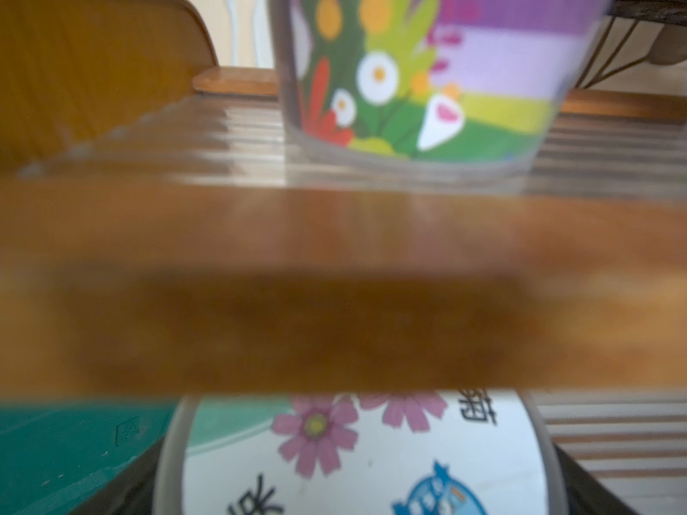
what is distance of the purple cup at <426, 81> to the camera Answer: About 36 millimeters
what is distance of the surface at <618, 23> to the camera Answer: About 272 millimeters
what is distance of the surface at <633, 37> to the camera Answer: About 277 millimeters
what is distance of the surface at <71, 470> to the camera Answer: About 216 millimeters
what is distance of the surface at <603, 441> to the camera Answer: About 283 millimeters
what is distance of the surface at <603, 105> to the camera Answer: About 89 millimeters
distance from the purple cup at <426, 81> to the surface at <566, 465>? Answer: About 83 millimeters
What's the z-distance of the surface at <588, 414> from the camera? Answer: About 303 millimeters
